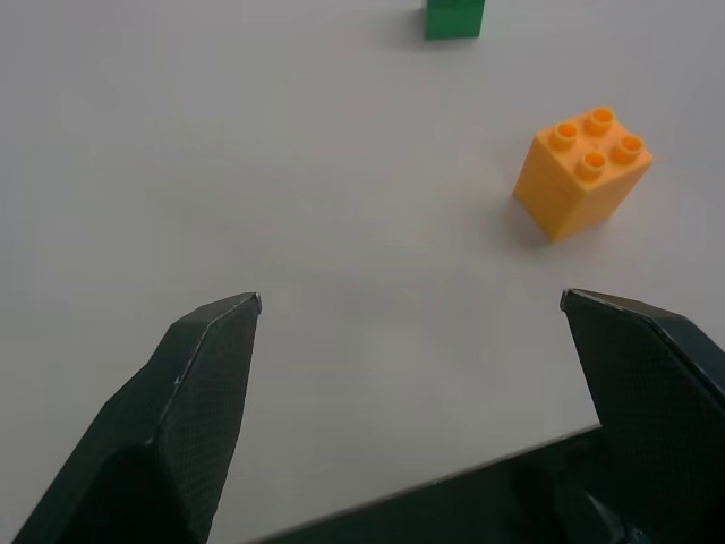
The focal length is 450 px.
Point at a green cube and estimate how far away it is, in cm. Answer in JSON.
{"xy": [451, 19], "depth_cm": 23.5}
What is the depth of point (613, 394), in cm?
8.0
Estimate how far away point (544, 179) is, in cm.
17.5
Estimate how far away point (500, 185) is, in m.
0.194
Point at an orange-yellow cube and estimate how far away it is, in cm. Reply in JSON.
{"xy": [585, 163], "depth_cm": 15.8}
